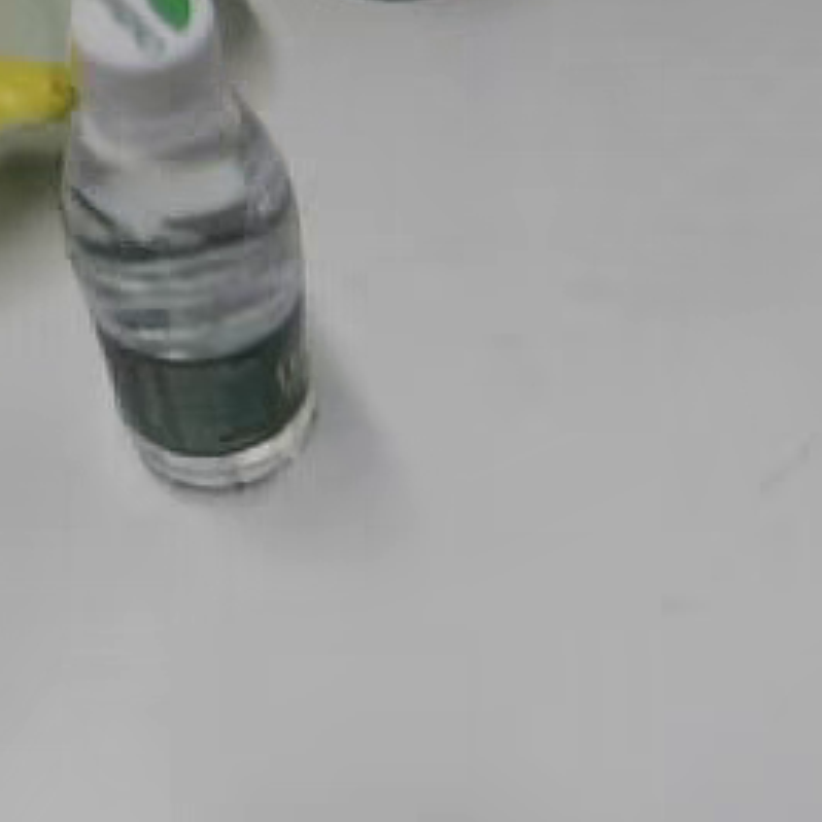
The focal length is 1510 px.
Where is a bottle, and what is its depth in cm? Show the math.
Pixel: (180, 220)
Endpoints: (69, 252), (291, 197)
Apparent size = sqrt((291 - 69)^2 + (252 - 197)^2) = 229 px
Actual size ≈ 5.4 cm
Depth = focal length * actual size / apparent size = 1510 * 5.4 / 229 = 35.6 cm
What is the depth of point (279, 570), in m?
0.450
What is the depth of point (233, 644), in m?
0.438
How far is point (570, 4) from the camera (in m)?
0.557
